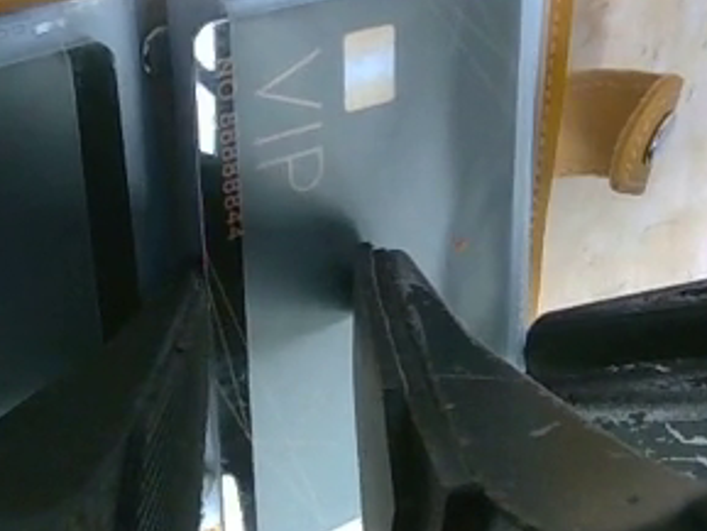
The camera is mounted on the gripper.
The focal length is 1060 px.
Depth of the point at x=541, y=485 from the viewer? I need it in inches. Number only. 3.1
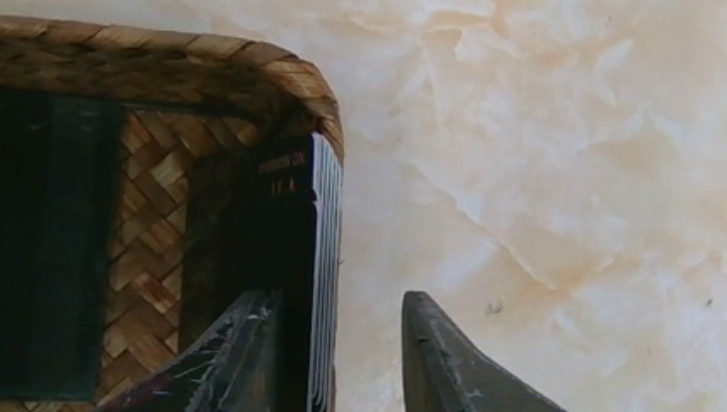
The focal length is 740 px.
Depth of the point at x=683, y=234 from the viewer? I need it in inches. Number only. 10.8
